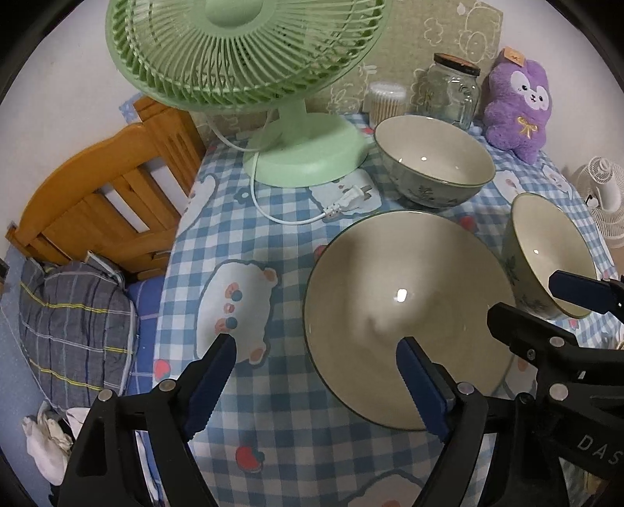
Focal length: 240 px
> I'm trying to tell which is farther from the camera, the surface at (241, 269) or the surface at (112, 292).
The surface at (112, 292).
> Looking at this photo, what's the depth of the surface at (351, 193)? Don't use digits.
Twenty-three centimetres.
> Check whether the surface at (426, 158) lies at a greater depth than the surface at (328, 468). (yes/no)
Yes.
